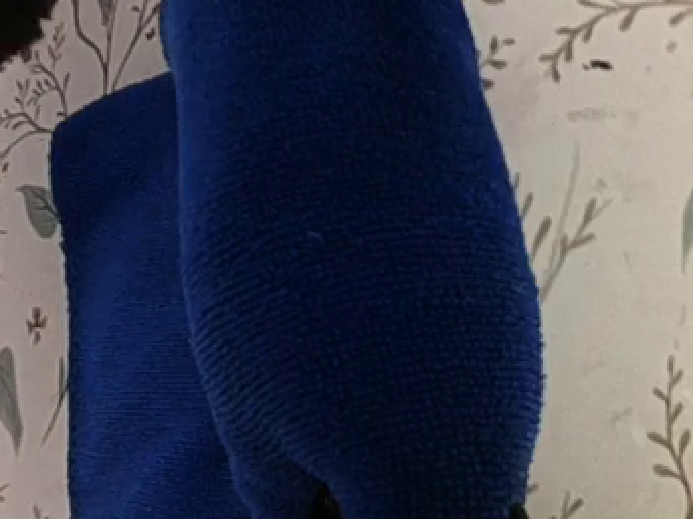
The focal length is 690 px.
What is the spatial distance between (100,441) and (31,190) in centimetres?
10.0

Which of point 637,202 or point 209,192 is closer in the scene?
point 209,192

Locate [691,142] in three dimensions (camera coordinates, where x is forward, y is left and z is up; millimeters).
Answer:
(112, -62, 20)

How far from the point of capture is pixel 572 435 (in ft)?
0.370

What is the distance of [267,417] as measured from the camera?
0.262ft

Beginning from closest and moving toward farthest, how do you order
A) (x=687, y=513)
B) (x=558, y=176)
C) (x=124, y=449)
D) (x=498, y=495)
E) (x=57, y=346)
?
(x=498, y=495), (x=687, y=513), (x=558, y=176), (x=124, y=449), (x=57, y=346)

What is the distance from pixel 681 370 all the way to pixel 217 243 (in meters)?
0.078

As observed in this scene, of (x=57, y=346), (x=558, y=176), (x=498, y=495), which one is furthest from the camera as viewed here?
(x=57, y=346)

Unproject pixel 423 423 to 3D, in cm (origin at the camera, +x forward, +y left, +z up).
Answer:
(7.4, -0.8, -1.8)

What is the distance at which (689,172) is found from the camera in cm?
11.1

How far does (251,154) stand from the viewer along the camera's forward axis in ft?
0.271

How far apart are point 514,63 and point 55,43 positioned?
178 mm

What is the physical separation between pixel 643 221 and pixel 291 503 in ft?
0.250

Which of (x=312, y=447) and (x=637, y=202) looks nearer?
(x=312, y=447)

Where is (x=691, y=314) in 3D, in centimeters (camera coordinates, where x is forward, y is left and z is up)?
(10.7, -5.8, -1.1)

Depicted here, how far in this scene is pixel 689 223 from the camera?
0.110m

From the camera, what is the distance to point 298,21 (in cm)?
8.5

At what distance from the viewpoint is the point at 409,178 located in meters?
0.080

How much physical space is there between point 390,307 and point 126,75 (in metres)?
0.158

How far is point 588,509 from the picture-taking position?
0.356 ft

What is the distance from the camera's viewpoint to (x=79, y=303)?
17.3 cm

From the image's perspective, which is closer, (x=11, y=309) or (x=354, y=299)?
(x=354, y=299)

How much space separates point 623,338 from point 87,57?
0.190 m
